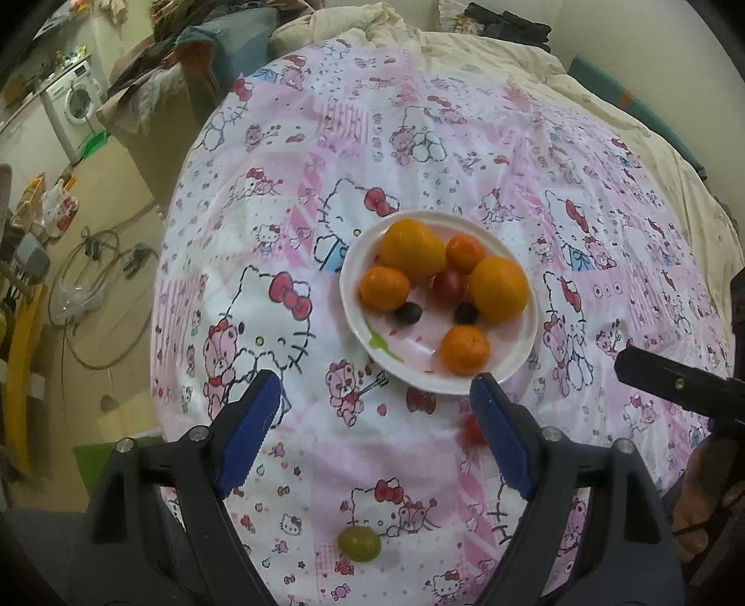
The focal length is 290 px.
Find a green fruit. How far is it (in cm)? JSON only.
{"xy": [358, 543], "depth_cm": 14.9}
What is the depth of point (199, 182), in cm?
29.9
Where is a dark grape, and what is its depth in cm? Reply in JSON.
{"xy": [409, 312], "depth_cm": 25.5}
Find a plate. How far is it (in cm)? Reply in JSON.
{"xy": [404, 350], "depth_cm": 24.9}
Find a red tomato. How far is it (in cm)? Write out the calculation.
Location: (448, 287)
Edges: (441, 304), (456, 270)
Span in the image = sqrt((456 - 441)^2 + (304 - 270)^2) = 37 px
Actual span: about 3.6 cm
Distance = focal length * actual span / span in the image = 290 * 3.6 / 37 = 28.2 cm
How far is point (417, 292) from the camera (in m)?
0.28
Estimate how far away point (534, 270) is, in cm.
29.8
